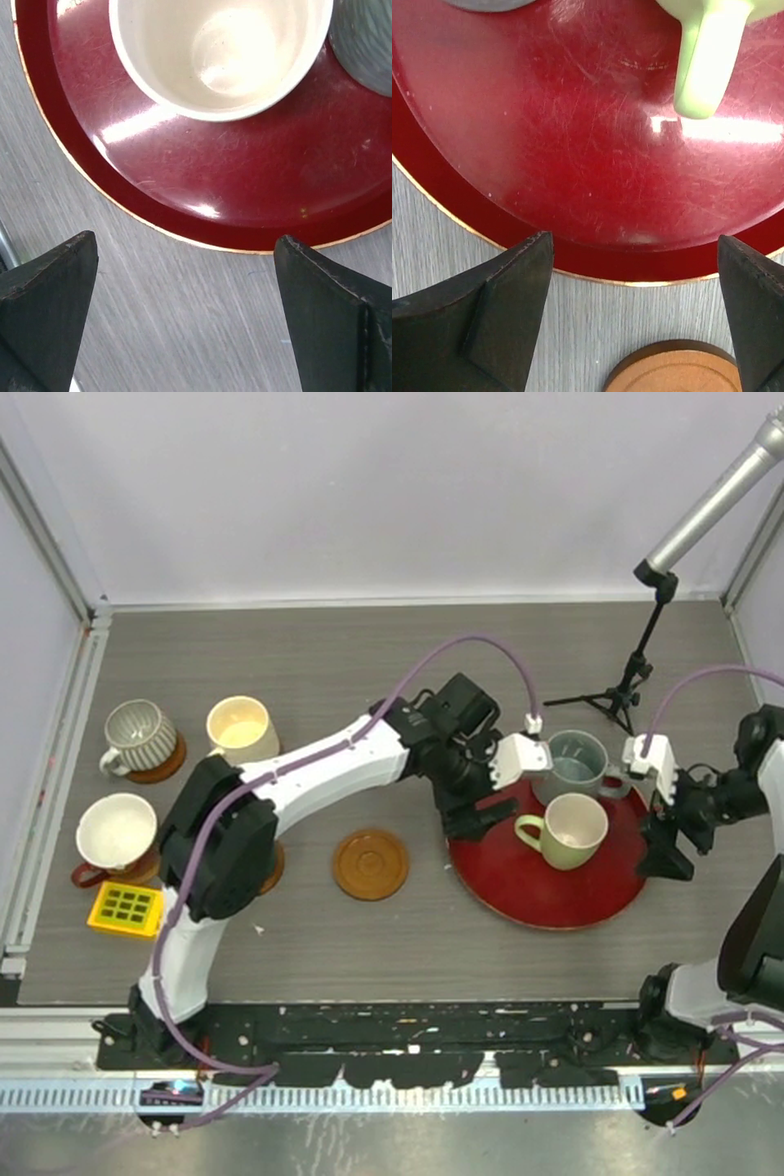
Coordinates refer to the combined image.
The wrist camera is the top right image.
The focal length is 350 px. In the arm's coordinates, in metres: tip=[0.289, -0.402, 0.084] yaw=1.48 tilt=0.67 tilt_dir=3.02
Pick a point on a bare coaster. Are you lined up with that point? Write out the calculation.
Bare coaster: at (673, 375)
Where the gripper would land if lowered straight down: (633, 206)
Offset right in the picture ~ 0.028 m
Offset up in the picture ~ -0.115 m
Picture right, in the arm's axes = (cos(yaw), sin(yaw)) = (cos(1.48), sin(1.48)) = (0.091, 0.996)
Picture up, in the arm's axes = (-sin(yaw), cos(yaw)) = (-0.996, 0.091)
Move = offset right * picture right + offset up * picture up = 0.028 * (0.091, 0.996) + (-0.115) * (-0.996, 0.091) = (0.117, 0.017) m
Target = tip + move = (0.289, -0.402) + (0.117, 0.017) = (0.406, -0.385) m
Distance to move = sqrt(0.117**2 + 0.017**2) = 0.118 m
Lined up (within 0.02 m)? 0.118 >= 0.02, so no
